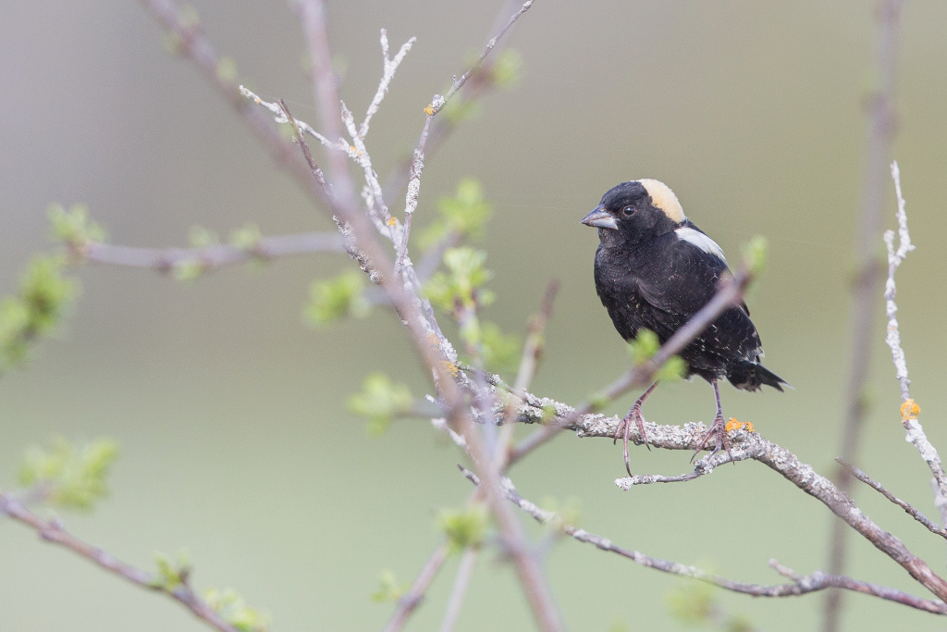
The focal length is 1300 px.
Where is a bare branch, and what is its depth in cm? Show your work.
Position in the image: (208, 253)
Endpoints: (76, 254), (343, 245)
Span in the image = sqrt((343 - 76)^2 + (254 - 245)^2) = 267 px
Physical span ≈ 12.0 cm
Depth = focal length * physical span / span in the image = 1300 * 12.0 / 267 = 58.4 cm
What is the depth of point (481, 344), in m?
0.589
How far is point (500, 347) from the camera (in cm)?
58.8
